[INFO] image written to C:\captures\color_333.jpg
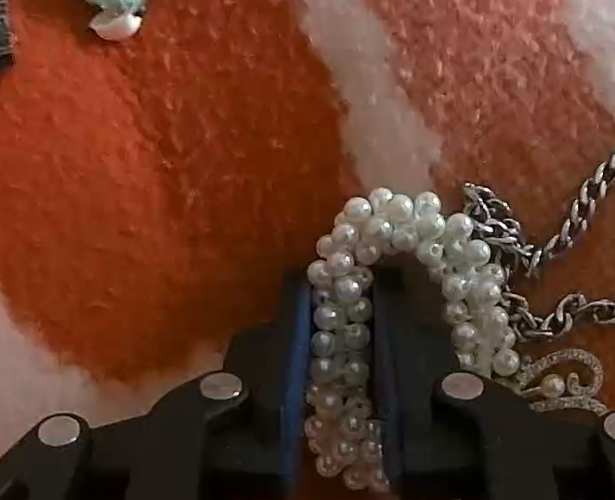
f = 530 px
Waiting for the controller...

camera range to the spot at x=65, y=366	11.9 centimeters
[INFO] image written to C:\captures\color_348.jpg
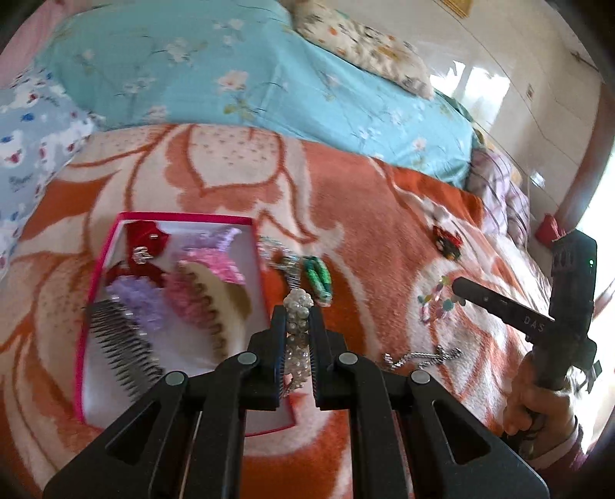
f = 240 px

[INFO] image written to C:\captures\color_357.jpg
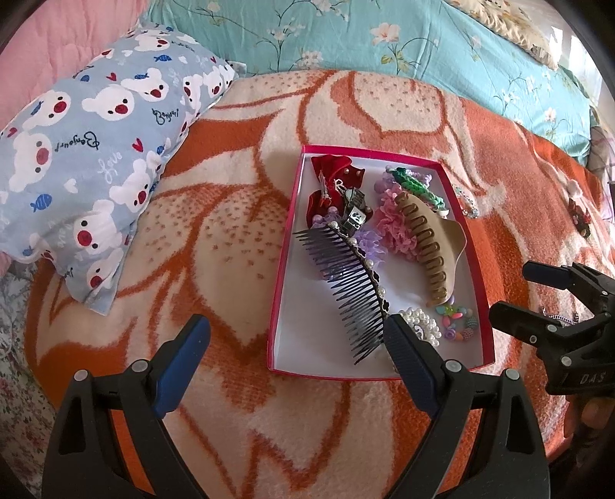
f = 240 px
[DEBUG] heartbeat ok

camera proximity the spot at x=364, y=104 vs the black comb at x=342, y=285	The black comb at x=342, y=285
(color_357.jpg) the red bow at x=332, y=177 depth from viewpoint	28.0 centimeters
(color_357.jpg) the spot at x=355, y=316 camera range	18.1 centimeters
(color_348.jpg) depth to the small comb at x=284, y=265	34.3 centimeters
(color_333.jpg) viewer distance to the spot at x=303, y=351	9.5 centimeters
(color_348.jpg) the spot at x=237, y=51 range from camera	33.9 centimeters
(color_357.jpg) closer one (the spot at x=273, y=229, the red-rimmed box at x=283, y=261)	The red-rimmed box at x=283, y=261
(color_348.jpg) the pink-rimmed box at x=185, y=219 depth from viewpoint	31.8 centimeters
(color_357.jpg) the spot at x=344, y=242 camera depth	20.6 centimeters
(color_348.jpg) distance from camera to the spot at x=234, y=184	41.6 centimeters
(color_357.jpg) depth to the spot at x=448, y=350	18.1 centimeters
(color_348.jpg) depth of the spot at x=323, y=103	48.0 centimeters
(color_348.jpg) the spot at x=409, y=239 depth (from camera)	45.4 centimeters
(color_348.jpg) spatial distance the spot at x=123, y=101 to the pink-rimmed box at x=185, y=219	35.5 centimeters
